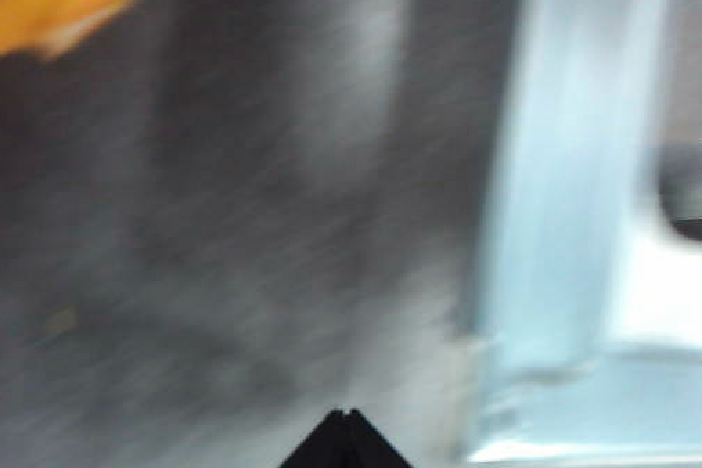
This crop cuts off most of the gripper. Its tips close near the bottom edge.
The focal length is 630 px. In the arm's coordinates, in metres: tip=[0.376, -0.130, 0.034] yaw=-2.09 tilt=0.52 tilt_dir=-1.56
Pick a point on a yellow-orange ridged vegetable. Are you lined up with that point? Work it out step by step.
Yellow-orange ridged vegetable: at (0, 6)
Going straight down, the gripper lands at: (305, 425)
Error right in the picture ≈ -0.055 m
Error up in the picture ≈ 0.072 m
Picture right, in the arm's axes = (cos(yaw), sin(yaw)) = (cos(-2.09), sin(-2.09)) = (-0.496, -0.868)
Picture up, in the arm's axes = (-sin(yaw), cos(yaw)) = (0.868, -0.496)
Move = error right · picture right + error up · picture up = -0.055 · (-0.496, -0.868) + 0.072 · (0.868, -0.496) = (0.090, 0.012) m
Goal = tip + move = (0.376, -0.130) + (0.090, 0.012) = (0.466, -0.118) m
Length of the move = √(0.090² + 0.012²) = 0.091 m
Lined up (within 0.02 m)? 0.091 ≥ 0.02, so no
